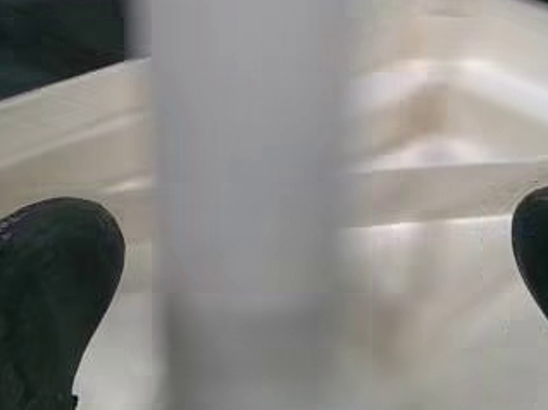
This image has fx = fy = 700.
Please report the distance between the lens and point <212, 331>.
Its depth is about 10.5 cm.
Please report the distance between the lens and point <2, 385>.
Its depth is about 6.8 cm.
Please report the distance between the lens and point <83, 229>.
Its depth is about 9.1 cm.
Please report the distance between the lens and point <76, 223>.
Its depth is about 9.0 cm.
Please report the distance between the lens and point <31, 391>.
Its depth is about 7.3 cm.
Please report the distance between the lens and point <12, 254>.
Its depth is about 7.7 cm.
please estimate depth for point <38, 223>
It's about 8.5 cm away.
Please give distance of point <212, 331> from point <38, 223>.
Close to 3.3 cm.
